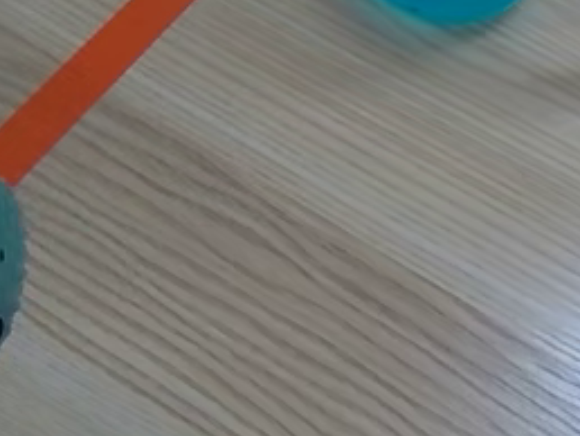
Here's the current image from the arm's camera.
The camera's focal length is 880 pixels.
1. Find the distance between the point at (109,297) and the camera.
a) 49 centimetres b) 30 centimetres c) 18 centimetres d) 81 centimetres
b)
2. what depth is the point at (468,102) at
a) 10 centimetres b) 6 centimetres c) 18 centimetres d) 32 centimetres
d)
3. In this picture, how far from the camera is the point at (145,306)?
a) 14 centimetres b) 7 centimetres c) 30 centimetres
c)
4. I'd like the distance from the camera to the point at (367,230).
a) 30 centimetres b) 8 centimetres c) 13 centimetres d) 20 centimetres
a)
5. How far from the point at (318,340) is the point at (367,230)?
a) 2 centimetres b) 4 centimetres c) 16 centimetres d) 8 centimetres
b)
